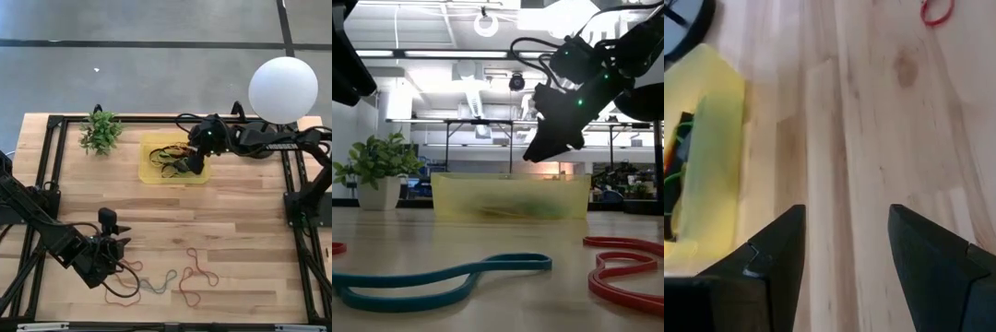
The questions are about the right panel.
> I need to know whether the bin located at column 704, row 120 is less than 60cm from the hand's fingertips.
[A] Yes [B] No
A
